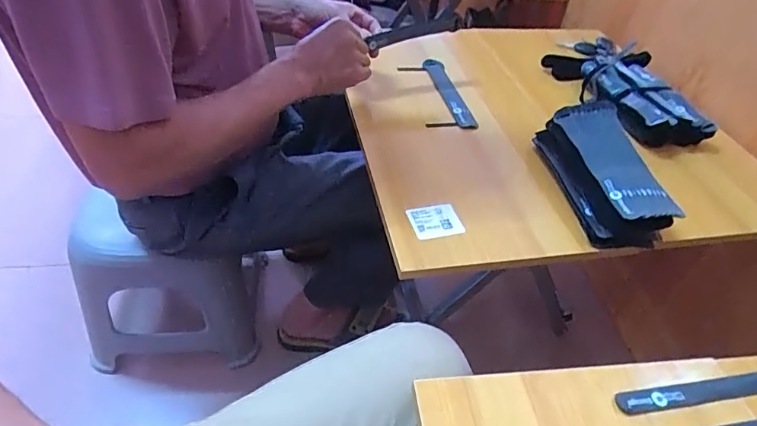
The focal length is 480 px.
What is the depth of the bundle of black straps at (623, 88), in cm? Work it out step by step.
Edge pixels: (563, 45), (700, 142)
Real span ≈ 29.3 cm
Apparent span = √((700 - 563)² + (142 - 45)²) = 168 px
Depth = focal length × real span / apparent span = 480 × 29.3 / 168 = 83.7 cm
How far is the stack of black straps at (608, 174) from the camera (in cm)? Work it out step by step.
Edge pixels: (560, 109), (650, 247)
Real span ≈ 21.1 cm
Apparent span = √((650 - 560)² + (247 - 109)²) = 165 px
Depth = focal length × real span / apparent span = 480 × 21.1 / 165 = 61.4 cm
